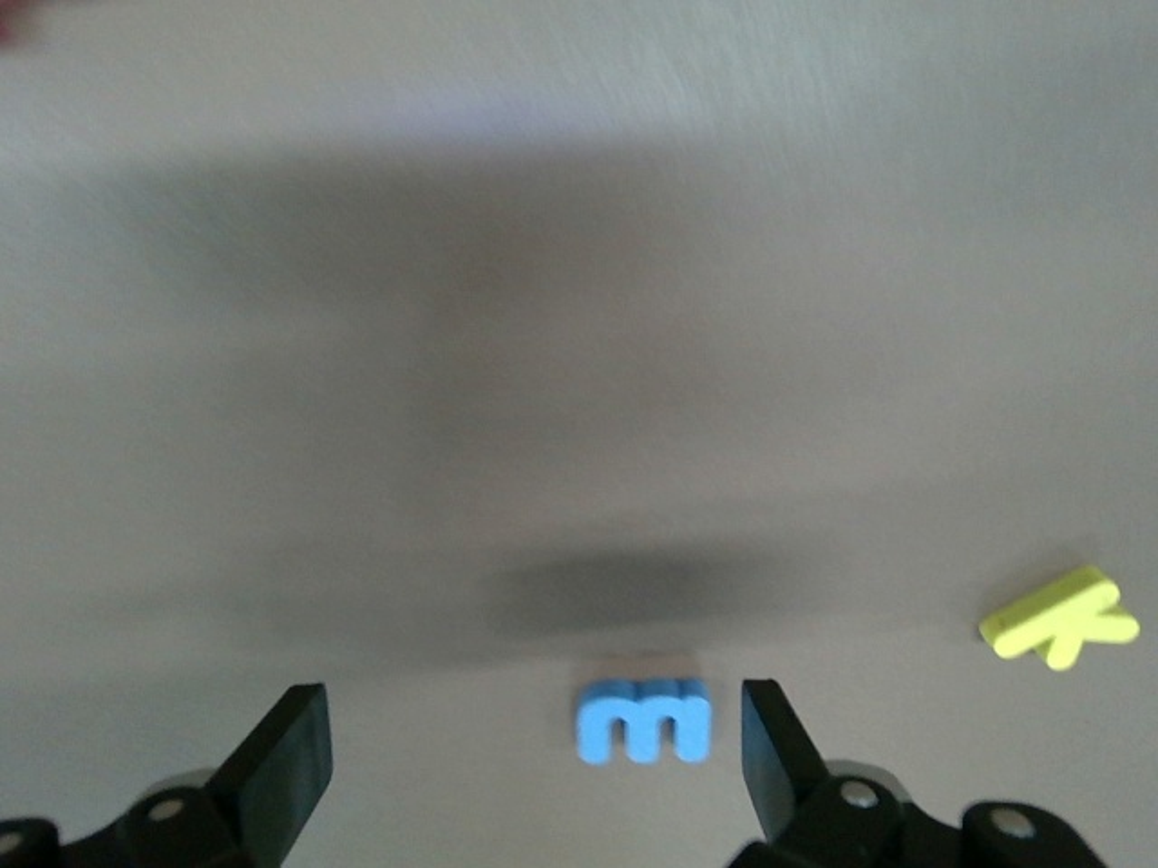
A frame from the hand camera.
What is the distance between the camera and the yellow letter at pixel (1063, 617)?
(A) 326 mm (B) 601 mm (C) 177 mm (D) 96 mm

(C) 177 mm

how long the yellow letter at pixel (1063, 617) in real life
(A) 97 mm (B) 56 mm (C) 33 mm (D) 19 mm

(C) 33 mm

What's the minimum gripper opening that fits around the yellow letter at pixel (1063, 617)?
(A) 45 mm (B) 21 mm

(B) 21 mm

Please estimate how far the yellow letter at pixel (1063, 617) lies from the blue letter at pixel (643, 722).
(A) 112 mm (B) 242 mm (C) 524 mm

(A) 112 mm

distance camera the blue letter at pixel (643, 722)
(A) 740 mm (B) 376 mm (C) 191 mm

(C) 191 mm

